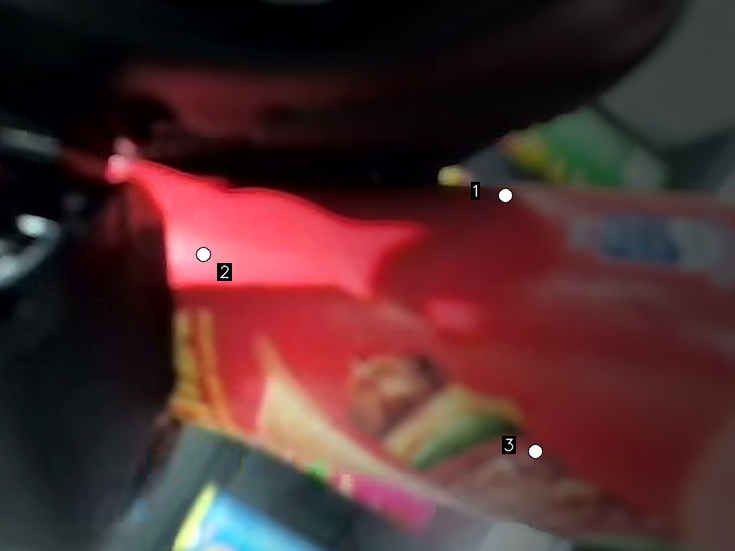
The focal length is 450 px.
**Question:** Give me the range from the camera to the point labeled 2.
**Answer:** around 8.4 centimetres

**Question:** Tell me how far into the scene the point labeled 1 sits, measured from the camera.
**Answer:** around 8.5 centimetres

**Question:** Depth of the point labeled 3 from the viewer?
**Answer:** around 7.4 centimetres

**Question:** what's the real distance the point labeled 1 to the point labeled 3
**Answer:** around 4.4 centimetres

